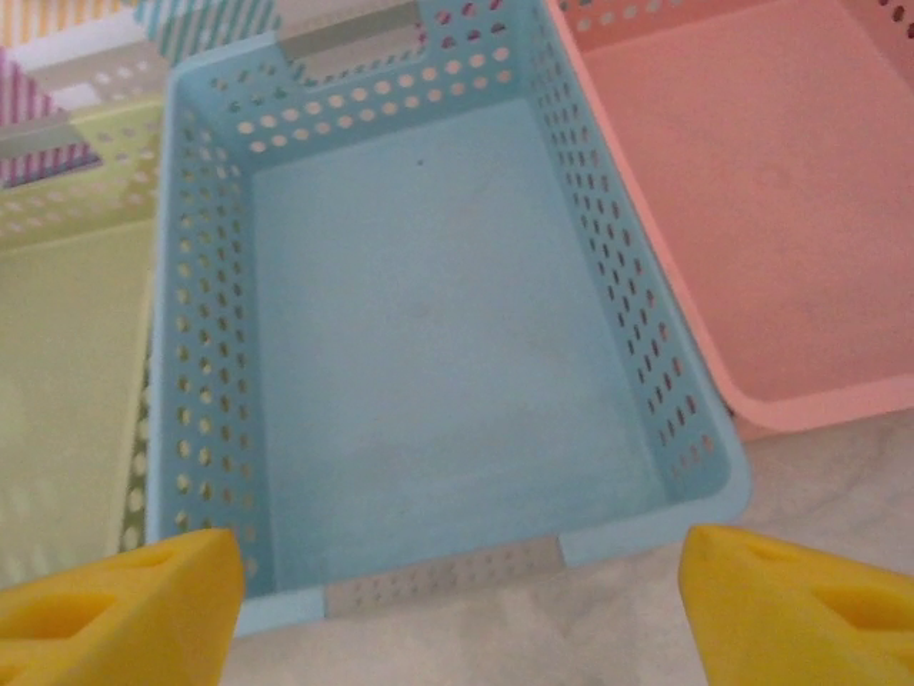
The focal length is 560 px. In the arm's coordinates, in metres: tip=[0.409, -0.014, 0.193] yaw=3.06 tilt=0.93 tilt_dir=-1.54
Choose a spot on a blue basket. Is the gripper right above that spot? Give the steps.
Blue basket: at (429, 572)
Spot straight below the gripper: (521, 599)
Offset right in the image ≈ -0.024 m
Offset up in the image ≈ 0.005 m
Image right, in the arm's axes = (cos(yaw), sin(yaw)) = (cos(3.06), sin(3.06)) = (-0.997, 0.082)
Image up, in the arm's axes = (-sin(yaw), cos(yaw)) = (-0.082, -0.997)
Move = offset right × image right + offset up × image up = -0.024 × (-0.997, 0.082) + 0.005 × (-0.082, -0.997) = (0.024, -0.007) m
Target = tip + move = (0.409, -0.014) + (0.024, -0.007) = (0.433, -0.021) m
Distance to move = √(0.024² + (-0.007)²) = 0.025 m
Lined up (within 0.02 m)? 0.025 ≥ 0.02, so no
